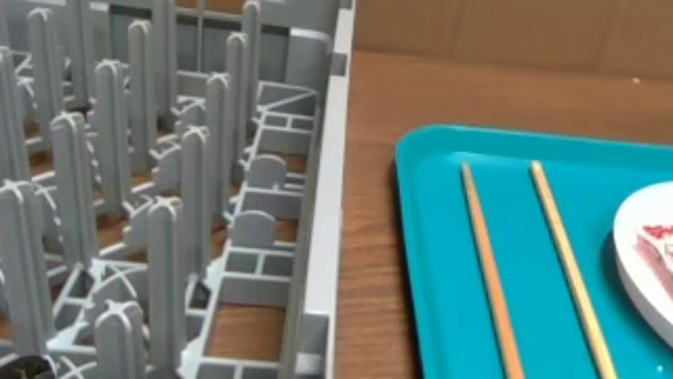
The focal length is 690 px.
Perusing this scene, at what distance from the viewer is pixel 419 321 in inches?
12.63

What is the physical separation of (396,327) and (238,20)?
251mm

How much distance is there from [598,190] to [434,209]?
4.89 inches

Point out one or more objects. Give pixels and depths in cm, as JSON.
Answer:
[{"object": "rack", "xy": [32, 194], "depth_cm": 24.5}]

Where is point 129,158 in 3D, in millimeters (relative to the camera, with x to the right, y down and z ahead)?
(-107, -16, 365)

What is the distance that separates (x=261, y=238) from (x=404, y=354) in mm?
92

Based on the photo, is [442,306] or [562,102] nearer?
[442,306]

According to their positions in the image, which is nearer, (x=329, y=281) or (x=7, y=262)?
(x=329, y=281)

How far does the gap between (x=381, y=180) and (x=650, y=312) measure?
0.180 metres

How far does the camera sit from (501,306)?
34.7 cm

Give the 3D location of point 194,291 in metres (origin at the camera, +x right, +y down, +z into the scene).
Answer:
(-0.064, 0.046, 0.321)

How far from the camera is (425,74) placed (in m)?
0.583

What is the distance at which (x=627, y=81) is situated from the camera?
63.0 centimetres

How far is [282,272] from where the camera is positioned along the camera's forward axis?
0.344 metres

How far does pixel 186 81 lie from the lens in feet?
1.583

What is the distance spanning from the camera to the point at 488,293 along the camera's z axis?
0.354 metres

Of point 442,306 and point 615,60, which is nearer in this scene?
point 442,306

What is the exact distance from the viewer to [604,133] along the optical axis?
0.530 m
